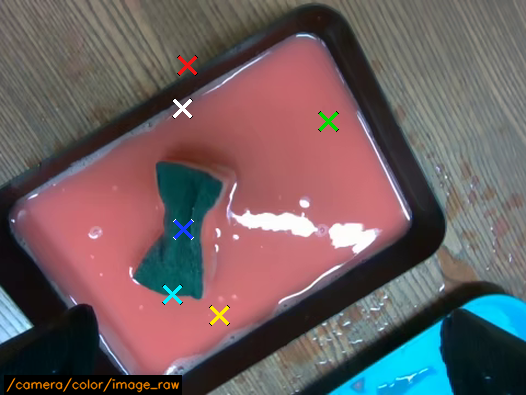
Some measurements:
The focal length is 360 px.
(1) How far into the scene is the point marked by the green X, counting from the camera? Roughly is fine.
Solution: 26 centimetres
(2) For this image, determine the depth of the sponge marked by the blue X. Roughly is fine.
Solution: 24 centimetres
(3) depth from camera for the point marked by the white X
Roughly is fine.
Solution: 25 centimetres
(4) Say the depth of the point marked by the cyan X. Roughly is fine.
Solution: 24 centimetres
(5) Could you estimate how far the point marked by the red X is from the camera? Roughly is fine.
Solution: 25 centimetres
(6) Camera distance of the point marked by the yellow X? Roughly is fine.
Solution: 28 centimetres
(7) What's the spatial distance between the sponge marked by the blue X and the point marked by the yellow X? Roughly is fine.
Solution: 8 centimetres
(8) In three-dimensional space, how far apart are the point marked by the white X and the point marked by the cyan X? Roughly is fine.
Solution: 13 centimetres
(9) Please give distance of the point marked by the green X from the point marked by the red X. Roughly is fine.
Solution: 11 centimetres
